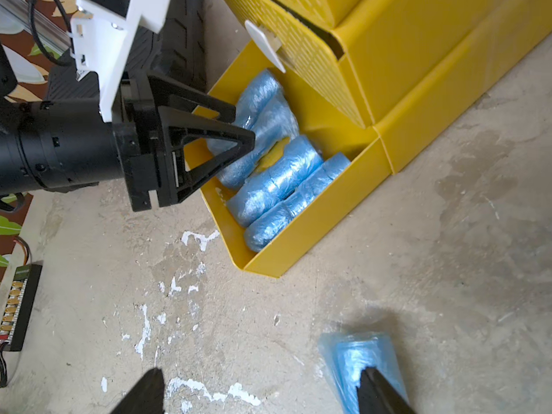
What distance separates point (368, 310) from the camera? Answer: Close to 23.4 cm.
Determine the distance from point (95, 406) to point (368, 310). Answer: Best guess: 35.4 cm.
How far is point (483, 242) from me, looking through this camera? Answer: Close to 21.3 cm.
